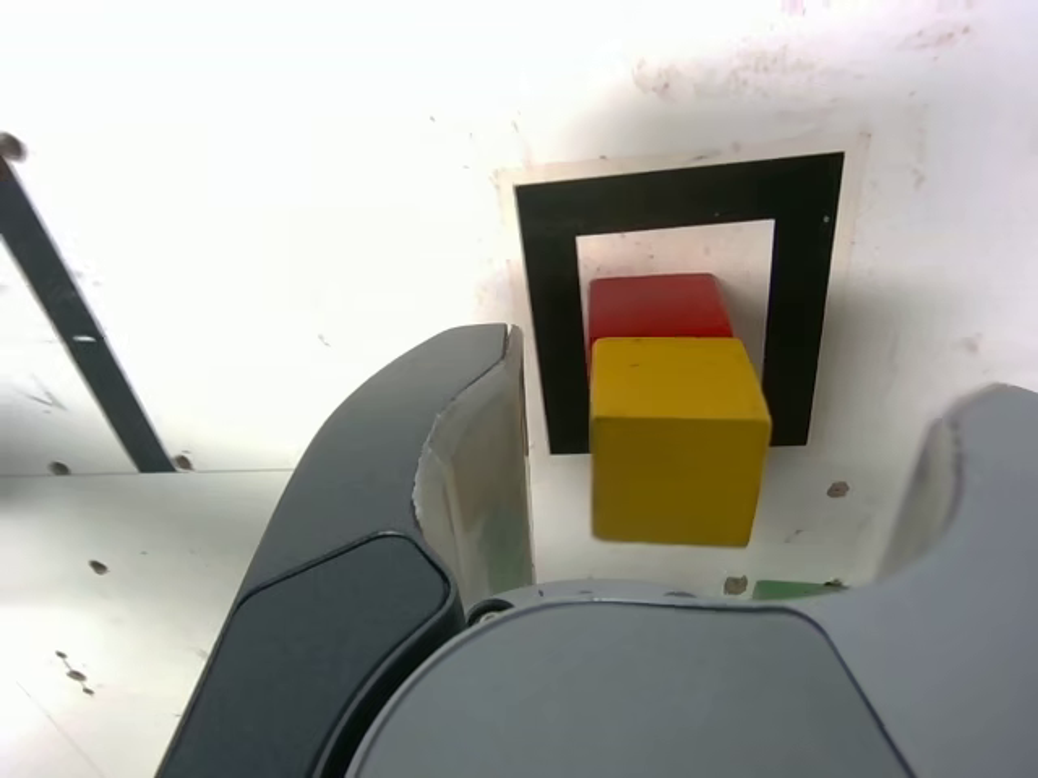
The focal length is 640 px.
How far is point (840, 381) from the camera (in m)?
0.221
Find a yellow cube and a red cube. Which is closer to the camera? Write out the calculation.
Yellow cube: at (678, 409), depth ≈ 14.4 cm
Red cube: at (639, 307), depth ≈ 19.0 cm
Comparison: 14.4 < 19.0
Answer: yellow cube
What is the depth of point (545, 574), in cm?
29.0
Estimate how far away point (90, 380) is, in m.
0.260
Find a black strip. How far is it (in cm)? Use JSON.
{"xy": [30, 243], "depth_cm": 22.9}
